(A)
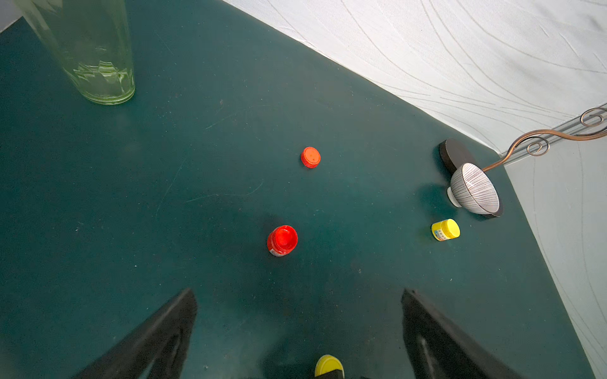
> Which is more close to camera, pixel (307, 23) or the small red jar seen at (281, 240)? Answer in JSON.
{"estimate": "small red jar seen at (281, 240)"}
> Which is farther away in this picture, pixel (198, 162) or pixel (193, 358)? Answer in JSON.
{"estimate": "pixel (198, 162)"}
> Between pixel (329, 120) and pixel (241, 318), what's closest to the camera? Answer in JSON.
{"estimate": "pixel (241, 318)"}
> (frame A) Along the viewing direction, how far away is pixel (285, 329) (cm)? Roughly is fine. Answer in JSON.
{"estimate_cm": 25}
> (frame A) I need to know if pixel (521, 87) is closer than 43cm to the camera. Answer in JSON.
{"estimate": false}
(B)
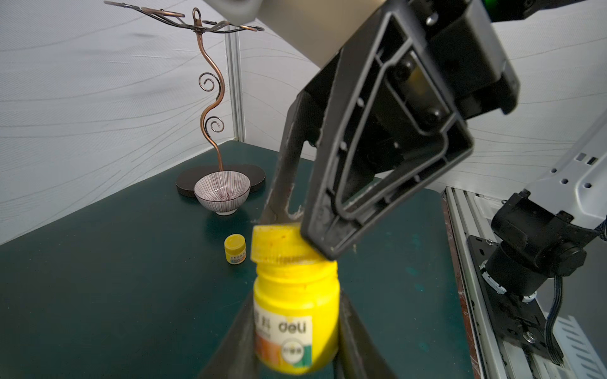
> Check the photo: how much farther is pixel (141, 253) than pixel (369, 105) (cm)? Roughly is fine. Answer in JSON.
{"estimate_cm": 28}
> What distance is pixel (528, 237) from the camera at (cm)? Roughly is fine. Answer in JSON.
{"estimate_cm": 28}
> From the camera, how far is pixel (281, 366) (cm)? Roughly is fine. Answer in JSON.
{"estimate_cm": 7}
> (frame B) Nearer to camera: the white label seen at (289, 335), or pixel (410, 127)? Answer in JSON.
{"estimate": "white label seen at (289, 335)"}
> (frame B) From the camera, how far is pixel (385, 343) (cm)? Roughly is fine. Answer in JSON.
{"estimate_cm": 27}
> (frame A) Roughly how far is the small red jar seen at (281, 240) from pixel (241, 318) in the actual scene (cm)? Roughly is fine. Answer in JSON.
{"estimate_cm": 9}
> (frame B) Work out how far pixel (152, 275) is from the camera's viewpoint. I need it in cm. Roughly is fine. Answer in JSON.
{"estimate_cm": 33}
